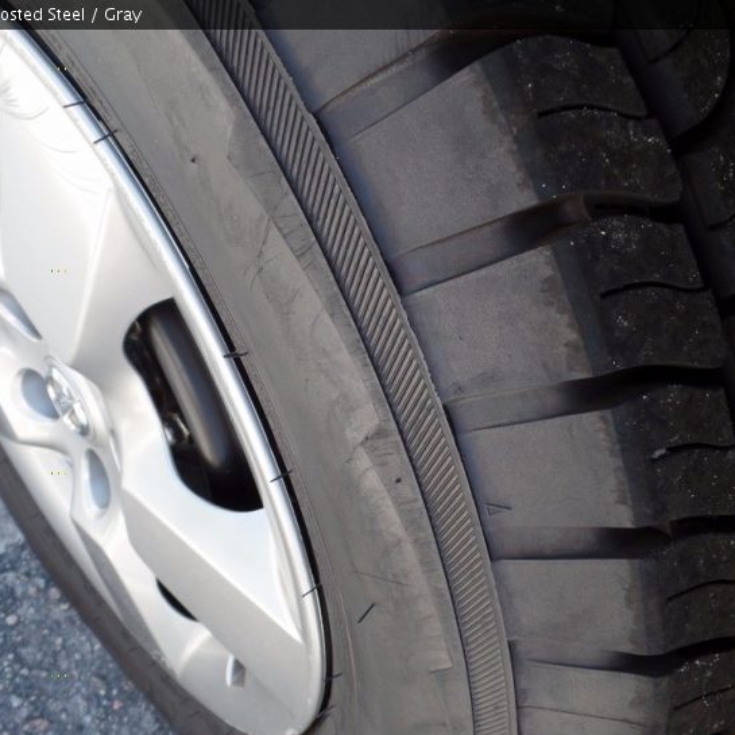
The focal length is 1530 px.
need distance the wheel hub at pixel 72,364 to the wheel spoke at pixel 66,228
(in m) Answer in a sentence.
=> The distance from the wheel hub at pixel 72,364 to the wheel spoke at pixel 66,228 is 0.080 meters.
What's the 3D distance the black tire at pixel 294,398 to the center cap at pixel 66,401, in m? Answer in a sentence.
=> The black tire at pixel 294,398 and the center cap at pixel 66,401 are 0.201 meters apart.
At what distance from the camera does pixel 30,107 appear, in m? Answer in a sentence.
=> From where the picture was taken, pixel 30,107 is about 0.744 meters away.
